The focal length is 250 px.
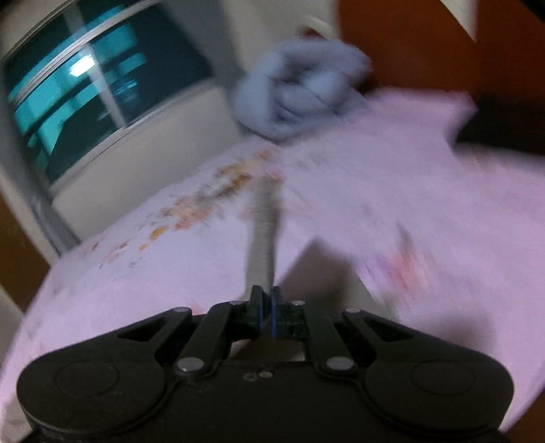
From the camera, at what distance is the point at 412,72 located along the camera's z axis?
0.621 m

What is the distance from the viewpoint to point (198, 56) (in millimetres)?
1423

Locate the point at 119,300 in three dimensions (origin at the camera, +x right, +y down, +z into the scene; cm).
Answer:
(-32.6, 14.6, 46.9)

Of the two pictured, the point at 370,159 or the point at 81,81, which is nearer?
the point at 370,159

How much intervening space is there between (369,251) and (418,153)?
0.292 metres

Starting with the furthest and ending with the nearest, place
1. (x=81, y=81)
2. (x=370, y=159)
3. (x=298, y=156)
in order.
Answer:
(x=81, y=81) → (x=298, y=156) → (x=370, y=159)

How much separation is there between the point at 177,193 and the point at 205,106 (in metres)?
0.932

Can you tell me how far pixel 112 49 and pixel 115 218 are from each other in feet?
4.193

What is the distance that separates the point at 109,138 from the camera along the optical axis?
4.693 ft

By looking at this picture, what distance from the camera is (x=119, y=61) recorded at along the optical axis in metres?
1.254

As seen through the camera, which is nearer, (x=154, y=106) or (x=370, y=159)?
(x=370, y=159)

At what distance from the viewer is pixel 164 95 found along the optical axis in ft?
4.831

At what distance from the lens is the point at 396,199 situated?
0.356 meters

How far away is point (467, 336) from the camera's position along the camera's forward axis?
0.521 ft

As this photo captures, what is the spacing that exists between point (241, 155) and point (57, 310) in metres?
0.940

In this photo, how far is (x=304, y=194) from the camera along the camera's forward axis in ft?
1.598

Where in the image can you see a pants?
(262, 235)

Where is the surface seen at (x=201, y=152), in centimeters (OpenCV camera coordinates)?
(-46.8, -55.6, 164.8)
